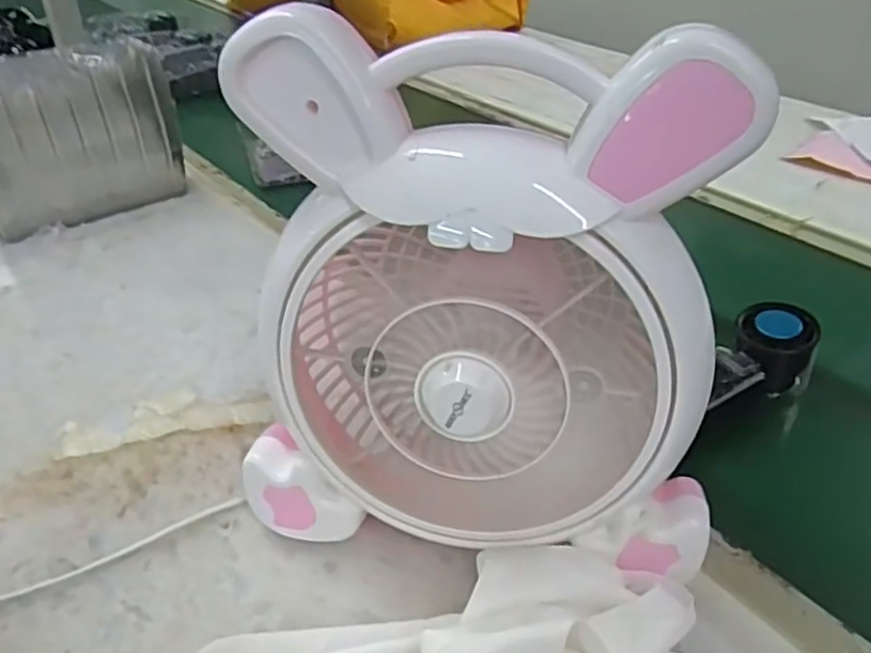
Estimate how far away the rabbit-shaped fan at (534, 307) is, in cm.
35.1
